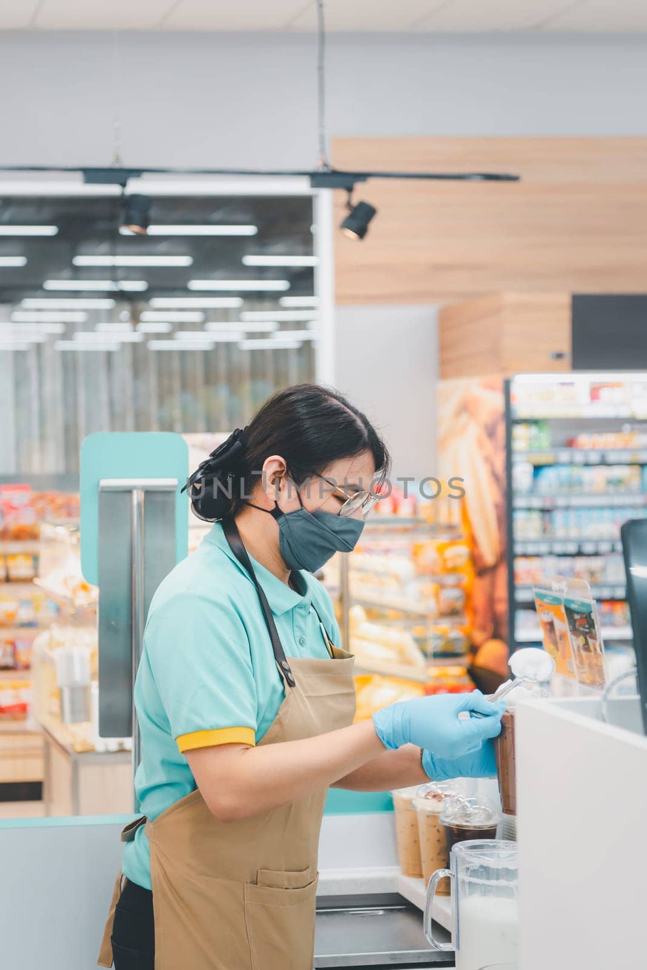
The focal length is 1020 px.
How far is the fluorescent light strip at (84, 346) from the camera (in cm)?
614.8
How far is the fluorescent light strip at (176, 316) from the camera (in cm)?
623.0
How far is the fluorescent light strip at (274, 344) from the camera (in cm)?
626.6
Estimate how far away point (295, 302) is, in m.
6.293
